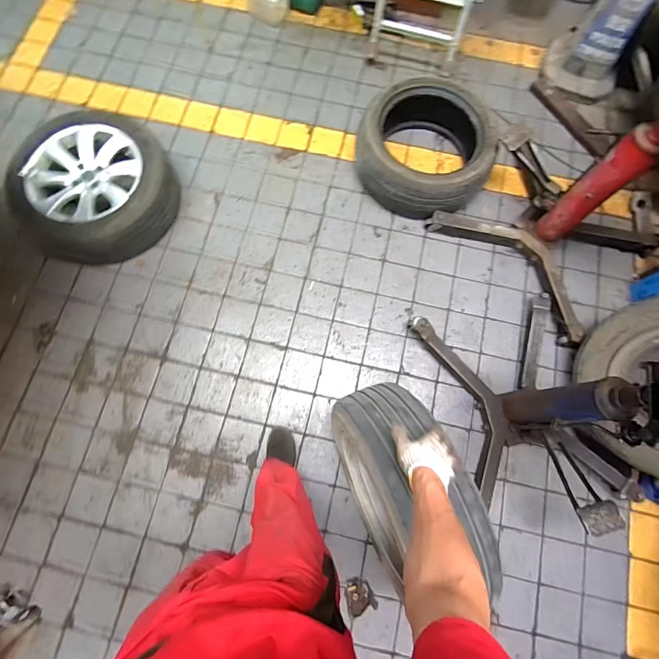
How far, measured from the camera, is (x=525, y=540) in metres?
1.324

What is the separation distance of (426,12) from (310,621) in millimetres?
2526

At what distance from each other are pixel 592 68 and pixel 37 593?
10.322ft

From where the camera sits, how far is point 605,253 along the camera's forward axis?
162.1cm

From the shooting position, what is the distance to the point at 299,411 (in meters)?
1.424

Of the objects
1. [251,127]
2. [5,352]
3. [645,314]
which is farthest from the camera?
[251,127]

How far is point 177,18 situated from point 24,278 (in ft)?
5.060

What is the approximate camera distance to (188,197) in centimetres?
162.1

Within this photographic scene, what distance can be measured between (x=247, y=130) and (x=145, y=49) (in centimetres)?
73.1

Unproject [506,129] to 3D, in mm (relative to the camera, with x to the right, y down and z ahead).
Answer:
(703, -794, 1450)

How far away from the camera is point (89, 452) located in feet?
4.531

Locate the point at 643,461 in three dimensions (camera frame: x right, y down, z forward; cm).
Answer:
(104.4, 44.0, 121.7)

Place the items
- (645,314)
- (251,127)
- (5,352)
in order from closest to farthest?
(645,314) → (5,352) → (251,127)

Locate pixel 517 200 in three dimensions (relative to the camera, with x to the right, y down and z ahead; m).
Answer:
(0.860, -0.592, 1.678)

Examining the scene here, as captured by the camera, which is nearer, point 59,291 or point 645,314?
point 645,314

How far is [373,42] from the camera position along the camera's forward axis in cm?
177.8

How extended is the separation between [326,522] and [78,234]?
1.533 m

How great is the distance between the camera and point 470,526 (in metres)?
0.766

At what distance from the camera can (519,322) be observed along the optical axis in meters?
1.516

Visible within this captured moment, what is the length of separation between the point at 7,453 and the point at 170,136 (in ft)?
4.857

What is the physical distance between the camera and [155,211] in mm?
1486

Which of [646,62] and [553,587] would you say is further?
[646,62]

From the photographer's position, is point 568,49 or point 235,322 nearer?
point 235,322
